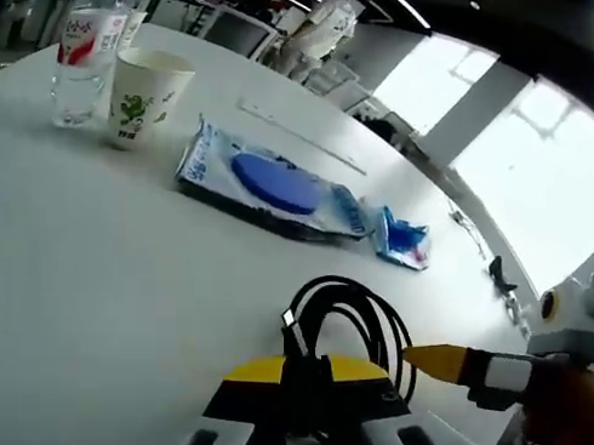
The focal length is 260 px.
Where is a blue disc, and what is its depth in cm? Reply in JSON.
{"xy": [279, 183], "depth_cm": 25.8}
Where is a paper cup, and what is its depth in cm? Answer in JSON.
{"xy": [149, 78], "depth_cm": 13.5}
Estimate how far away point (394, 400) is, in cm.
6.6
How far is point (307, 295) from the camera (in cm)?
20.2
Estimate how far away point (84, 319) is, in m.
0.10
